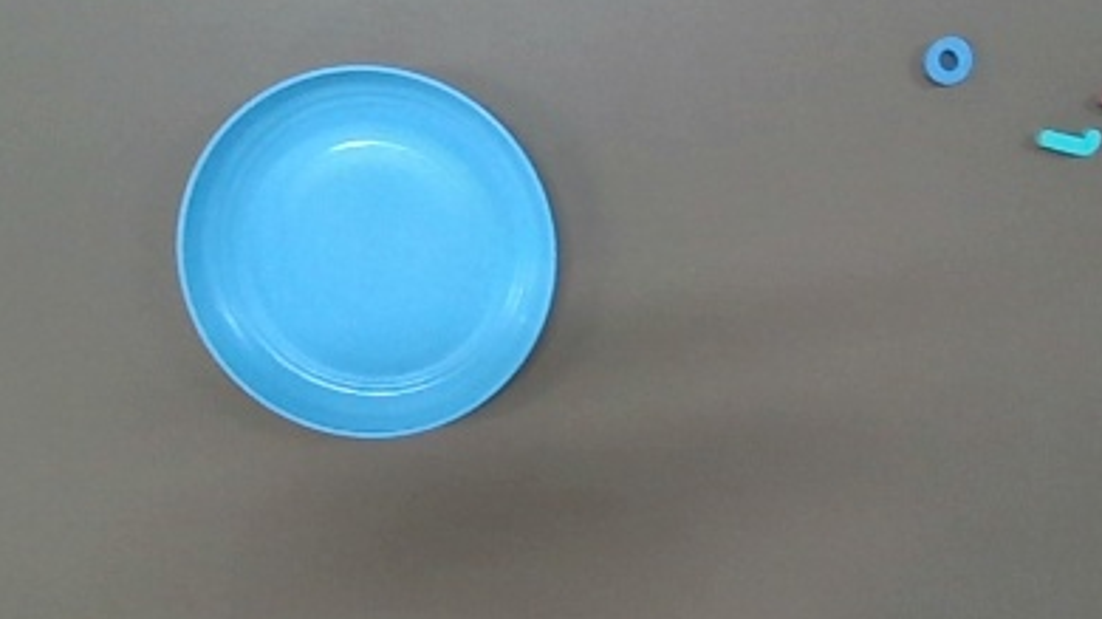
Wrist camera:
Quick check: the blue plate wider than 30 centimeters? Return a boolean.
false
